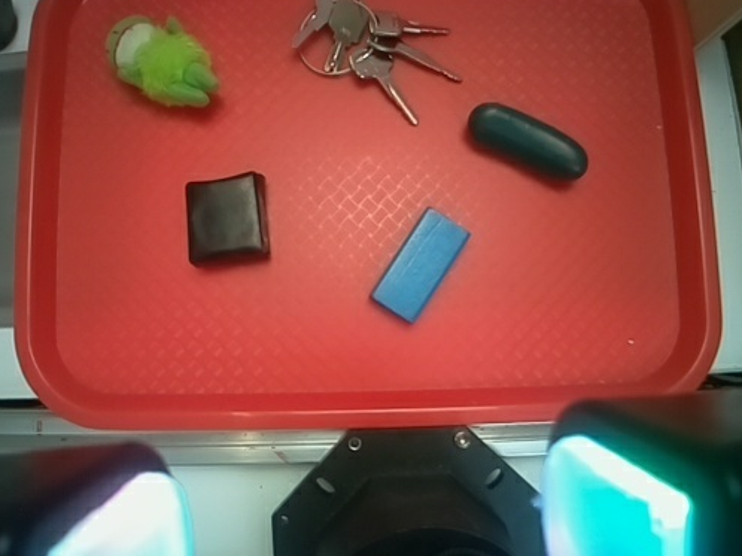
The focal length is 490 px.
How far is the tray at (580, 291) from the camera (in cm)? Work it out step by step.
Physical span ≈ 41.4 cm
Opposite edges: (20, 183), (707, 180)
Apparent span = sqrt((707 - 20)^2 + (183 - 180)^2) = 687 px
Distance from the camera = focal length * physical span / apparent span = 490 * 41.4 / 687 = 29.5 cm
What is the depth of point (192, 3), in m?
0.303
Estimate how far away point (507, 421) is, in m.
0.277
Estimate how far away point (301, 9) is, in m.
0.305
